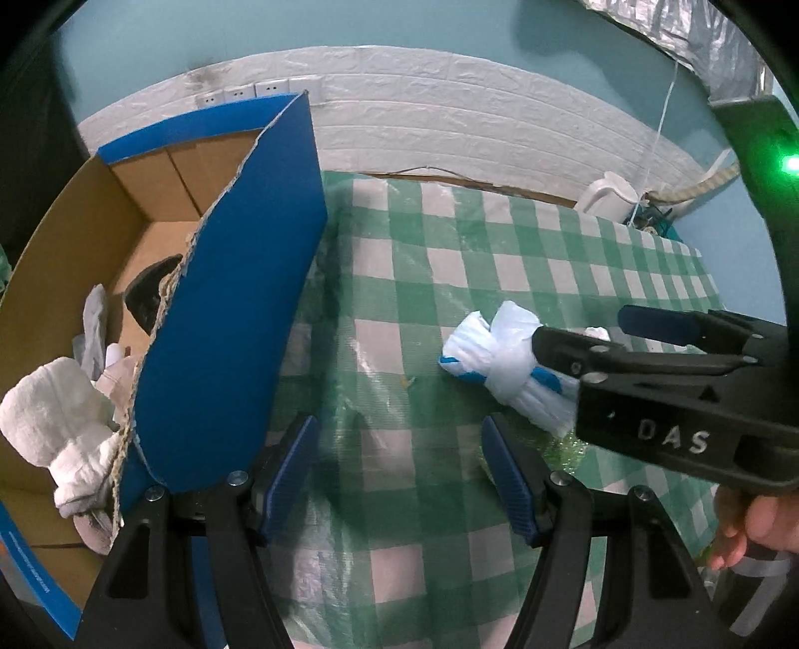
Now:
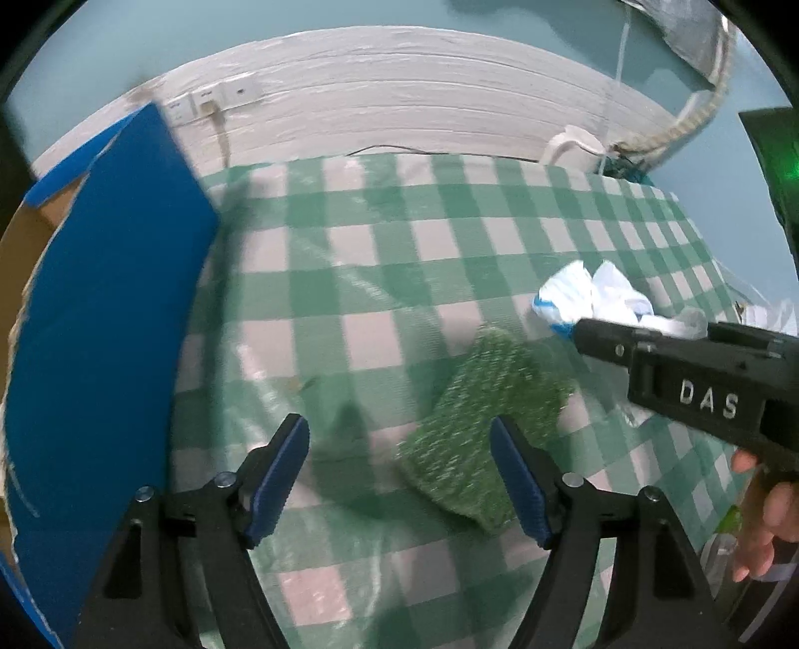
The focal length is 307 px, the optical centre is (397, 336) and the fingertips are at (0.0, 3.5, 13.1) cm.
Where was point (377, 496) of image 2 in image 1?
[462, 482]
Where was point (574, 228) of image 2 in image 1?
[615, 276]
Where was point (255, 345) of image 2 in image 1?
[367, 341]
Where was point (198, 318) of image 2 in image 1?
[304, 309]
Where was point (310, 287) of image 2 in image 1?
[413, 298]
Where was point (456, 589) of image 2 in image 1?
[511, 569]
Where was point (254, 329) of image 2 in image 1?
[366, 327]
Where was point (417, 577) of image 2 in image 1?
[483, 556]
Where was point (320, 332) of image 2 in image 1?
[422, 339]
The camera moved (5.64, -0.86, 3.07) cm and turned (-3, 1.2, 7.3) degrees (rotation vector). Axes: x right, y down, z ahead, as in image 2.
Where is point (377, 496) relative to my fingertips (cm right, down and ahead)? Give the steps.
Match in image 1: (462, 482)
Lens distortion: too large to triangulate
Estimated depth: about 14.2 cm
Right of the camera: about -1.0 cm
Down from the camera: about 8.2 cm
Offset = (right, down, depth) - fingertips = (-1.0, 8.2, 14.2) - (0.0, 3.5, 13.1) = (-1.0, 4.7, 1.1) cm
Would closing now pinch that exact spot? no
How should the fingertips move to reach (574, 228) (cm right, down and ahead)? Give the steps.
Match in image 1: (615, 276)
Lens distortion: too large to triangulate
Estimated depth: about 24.0 cm
Right of the camera: about 16.5 cm
Down from the camera: about -10.1 cm
Offset = (right, down, depth) - fingertips = (16.5, -10.1, 24.0) - (0.0, 3.5, 13.1) = (16.5, -13.6, 10.9) cm
Would closing now pinch that exact spot? no
